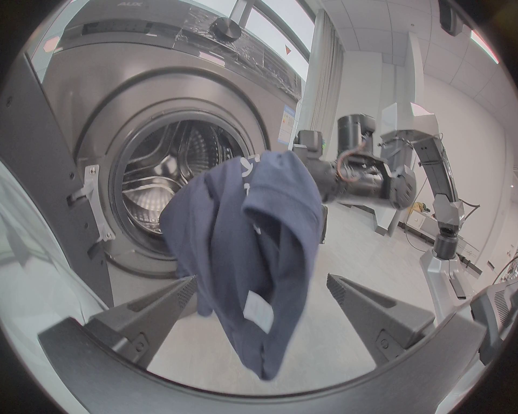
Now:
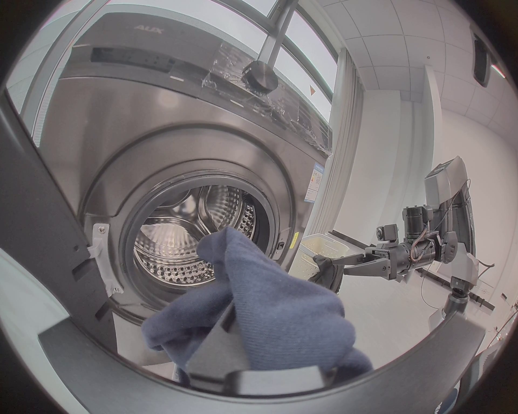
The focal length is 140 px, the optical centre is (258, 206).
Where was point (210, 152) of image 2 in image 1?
[185, 92]
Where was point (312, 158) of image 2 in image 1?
[281, 100]
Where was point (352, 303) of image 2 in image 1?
[339, 252]
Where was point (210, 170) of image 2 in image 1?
[185, 107]
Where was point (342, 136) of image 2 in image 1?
[320, 95]
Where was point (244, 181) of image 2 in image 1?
[217, 117]
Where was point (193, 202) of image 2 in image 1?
[175, 163]
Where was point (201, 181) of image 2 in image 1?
[179, 116]
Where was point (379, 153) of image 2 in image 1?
[359, 113]
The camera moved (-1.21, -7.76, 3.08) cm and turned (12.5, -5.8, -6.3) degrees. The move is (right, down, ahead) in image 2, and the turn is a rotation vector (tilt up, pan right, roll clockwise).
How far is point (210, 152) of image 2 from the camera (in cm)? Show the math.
Match in image 1: (185, 92)
Lens distortion: too large to triangulate
Depth ≈ 19.4 cm
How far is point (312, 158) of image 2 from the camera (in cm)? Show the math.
Match in image 1: (281, 100)
Lens distortion: too large to triangulate
Depth ≈ 33.3 cm
